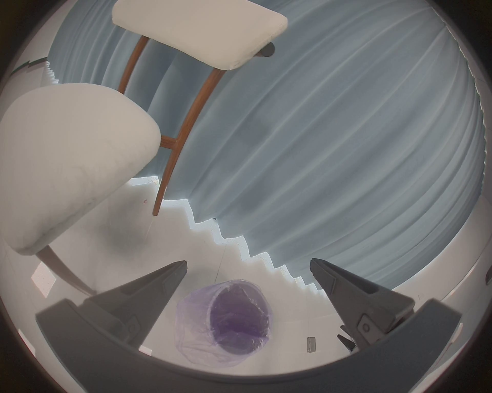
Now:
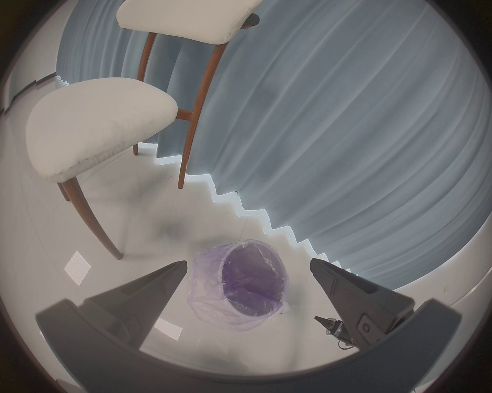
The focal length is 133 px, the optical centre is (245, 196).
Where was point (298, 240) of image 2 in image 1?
[275, 266]
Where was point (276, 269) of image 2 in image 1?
[260, 306]
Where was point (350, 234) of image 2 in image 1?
[326, 259]
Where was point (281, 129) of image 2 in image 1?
[267, 163]
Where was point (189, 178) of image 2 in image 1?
[165, 203]
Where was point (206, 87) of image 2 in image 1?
[196, 115]
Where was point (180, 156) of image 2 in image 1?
[156, 178]
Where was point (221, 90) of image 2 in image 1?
[210, 116]
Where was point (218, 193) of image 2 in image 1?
[196, 221]
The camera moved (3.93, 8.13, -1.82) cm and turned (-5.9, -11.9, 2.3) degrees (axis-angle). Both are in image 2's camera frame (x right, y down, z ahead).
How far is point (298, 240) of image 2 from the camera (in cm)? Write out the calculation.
Same point in image 1: (275, 266)
Lens distortion: too large to triangulate
Estimated depth ≈ 80.8 cm
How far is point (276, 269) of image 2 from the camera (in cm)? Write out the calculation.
Same point in image 1: (260, 306)
Lens distortion: too large to triangulate
Estimated depth ≈ 38.5 cm
